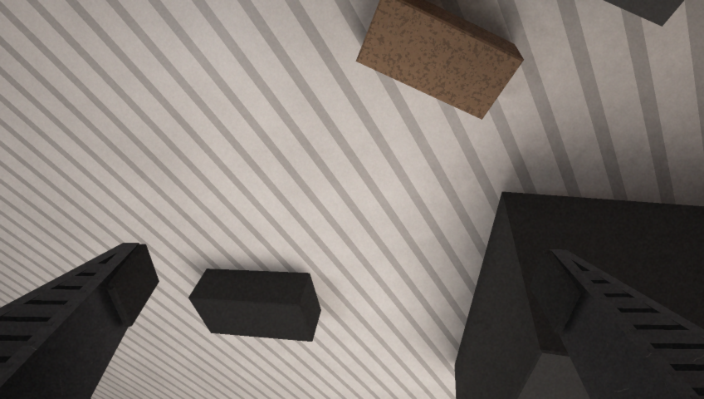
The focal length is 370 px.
**Could you figure out which of the box seen at <439, 54> and the point at <638, 205> is farther away?**
The point at <638, 205>

**When you look at this picture and think about how far things are from the camera, which would you say is nearer, the point at <545, 176> or the point at <681, 287>?**
The point at <681, 287>

**Estimate the distance that separates the point at <545, 176> and the box seen at <439, 54>.**
0.098 m

**The point at <638, 205> and the point at <549, 123>: distance?**
0.070 m

**In three-dimensional space, how far apart are the point at <444, 142> and the point at <478, 283>?**
0.111 m

**What depth would a depth sensor at the camera report for the point at <537, 71>?**
0.167 m

**How far is the point at <478, 283> from me, looking through this camera?**
0.253 m

**What is the Euclidean distance between the point at <537, 71> and the point at <681, 287>?**
0.110 m

